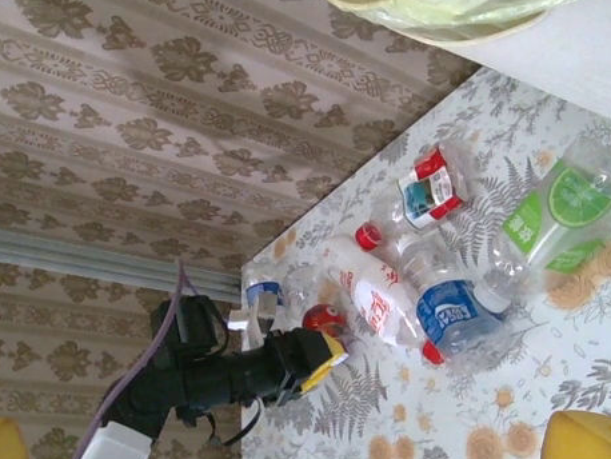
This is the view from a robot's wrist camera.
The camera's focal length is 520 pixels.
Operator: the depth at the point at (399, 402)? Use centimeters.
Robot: 58.9 cm, roughly.
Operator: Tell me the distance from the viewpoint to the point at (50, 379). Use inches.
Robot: Roughly 32.2 in.
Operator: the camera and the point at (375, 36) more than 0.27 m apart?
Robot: yes
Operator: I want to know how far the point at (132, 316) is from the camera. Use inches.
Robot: Depth: 37.1 in.
